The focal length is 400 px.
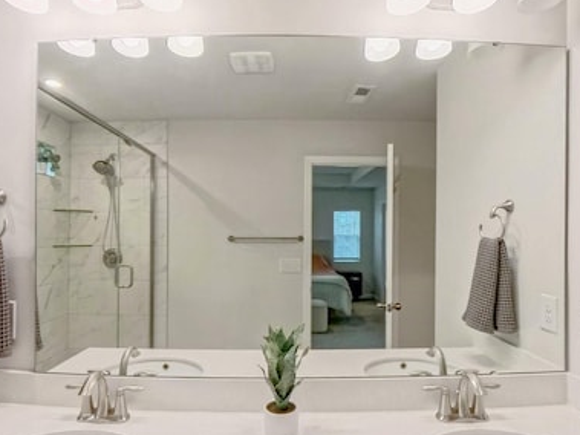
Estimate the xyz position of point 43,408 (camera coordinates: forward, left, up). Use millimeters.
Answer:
(1163, 740, -574)

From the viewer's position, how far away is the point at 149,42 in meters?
1.26

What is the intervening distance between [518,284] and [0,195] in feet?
5.40

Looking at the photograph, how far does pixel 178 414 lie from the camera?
3.73 feet

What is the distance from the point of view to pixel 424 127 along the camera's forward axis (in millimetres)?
1307

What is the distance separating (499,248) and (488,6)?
0.73m

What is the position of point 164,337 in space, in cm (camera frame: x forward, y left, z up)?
(126, 40, -39)

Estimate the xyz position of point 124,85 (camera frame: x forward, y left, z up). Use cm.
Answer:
(129, 53, 42)

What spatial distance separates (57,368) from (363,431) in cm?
94

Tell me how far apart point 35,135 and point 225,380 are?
0.95m

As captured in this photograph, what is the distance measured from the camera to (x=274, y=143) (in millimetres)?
1326

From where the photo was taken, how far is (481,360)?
49.8 inches

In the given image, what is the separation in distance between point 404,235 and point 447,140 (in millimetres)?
337

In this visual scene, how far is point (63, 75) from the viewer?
126 centimetres

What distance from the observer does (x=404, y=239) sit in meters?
1.31

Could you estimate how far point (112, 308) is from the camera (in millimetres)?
1271

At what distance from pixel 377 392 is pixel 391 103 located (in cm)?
90

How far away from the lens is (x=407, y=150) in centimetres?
130
